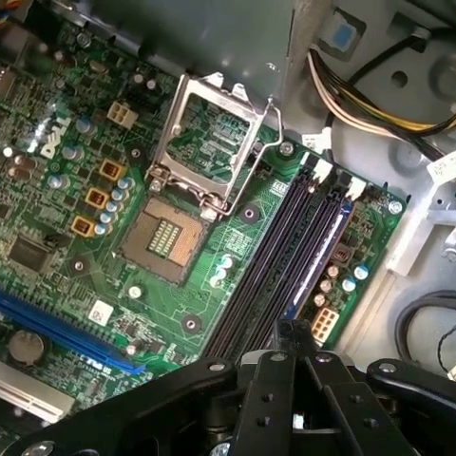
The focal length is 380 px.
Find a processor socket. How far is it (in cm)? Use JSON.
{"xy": [165, 233], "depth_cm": 22.1}
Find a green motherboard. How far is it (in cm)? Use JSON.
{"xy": [57, 190], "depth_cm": 22.0}
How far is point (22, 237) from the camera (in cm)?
22.1
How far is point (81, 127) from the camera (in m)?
0.21
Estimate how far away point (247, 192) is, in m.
0.22
